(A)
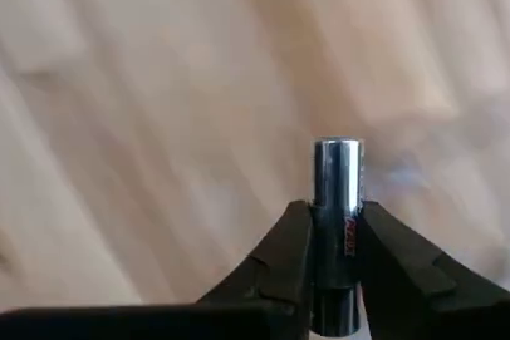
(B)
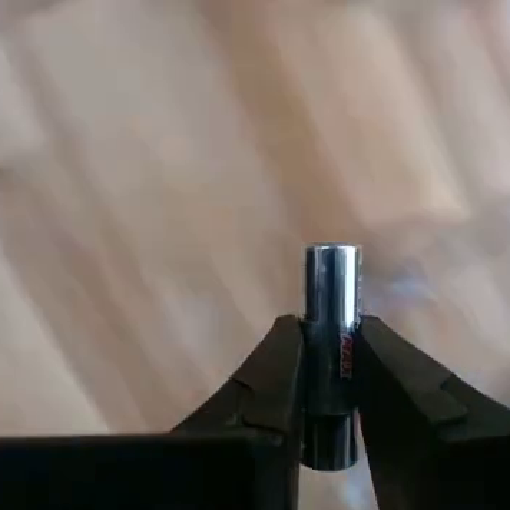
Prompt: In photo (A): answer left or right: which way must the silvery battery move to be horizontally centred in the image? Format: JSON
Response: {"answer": "left"}

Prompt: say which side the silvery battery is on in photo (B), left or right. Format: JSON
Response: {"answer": "right"}

